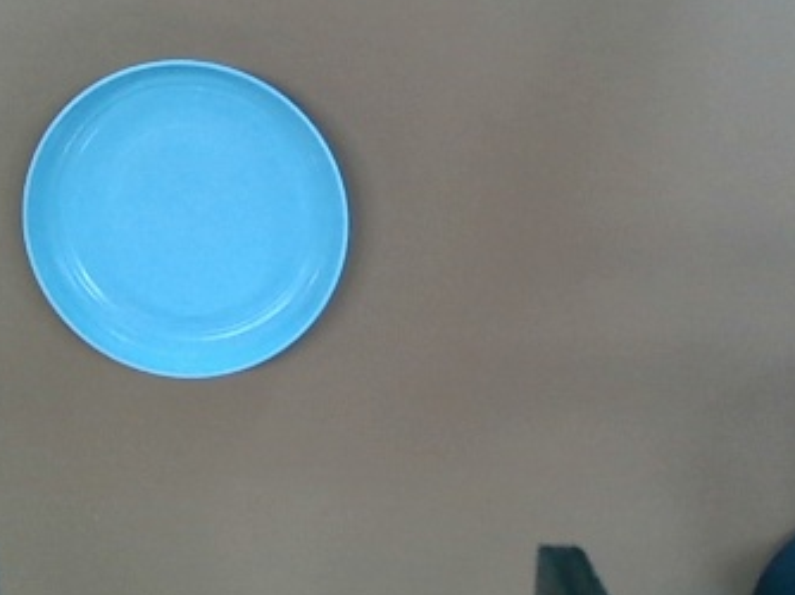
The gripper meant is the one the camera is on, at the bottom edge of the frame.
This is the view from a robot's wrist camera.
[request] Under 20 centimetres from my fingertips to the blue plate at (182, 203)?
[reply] nope
